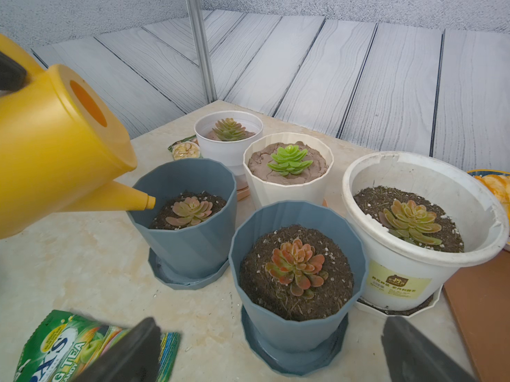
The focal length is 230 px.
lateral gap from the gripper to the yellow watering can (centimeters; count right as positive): -17
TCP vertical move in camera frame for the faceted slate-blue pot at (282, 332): down
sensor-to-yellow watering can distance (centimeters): 17
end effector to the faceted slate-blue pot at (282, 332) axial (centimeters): 7
